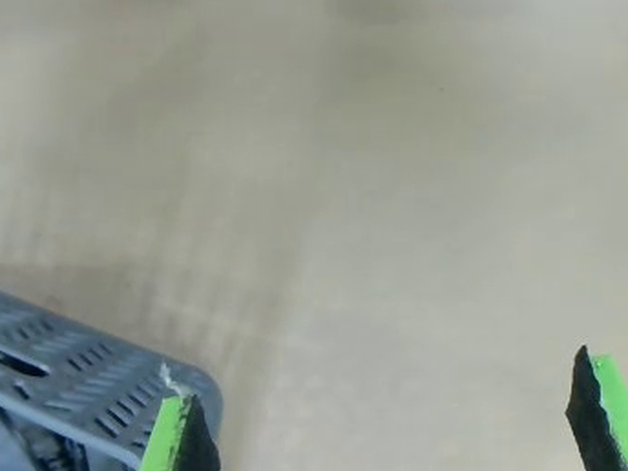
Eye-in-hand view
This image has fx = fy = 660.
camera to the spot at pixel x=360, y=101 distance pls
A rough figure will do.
31 cm
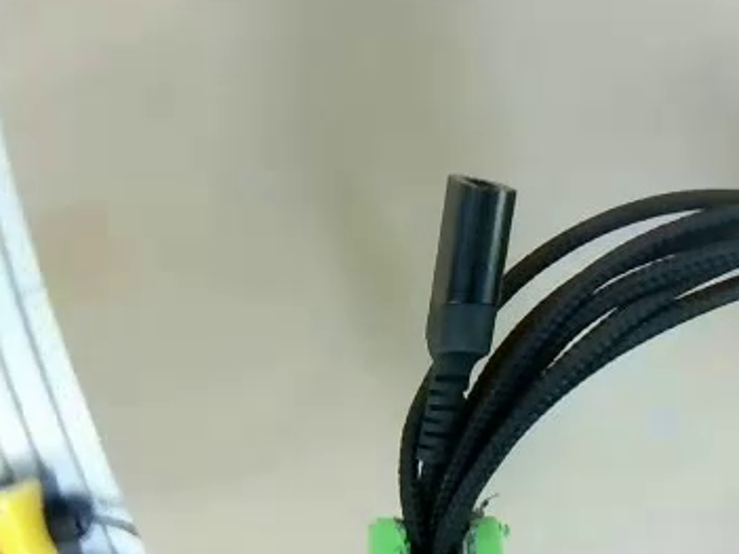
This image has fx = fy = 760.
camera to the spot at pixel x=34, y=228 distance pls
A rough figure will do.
32 cm
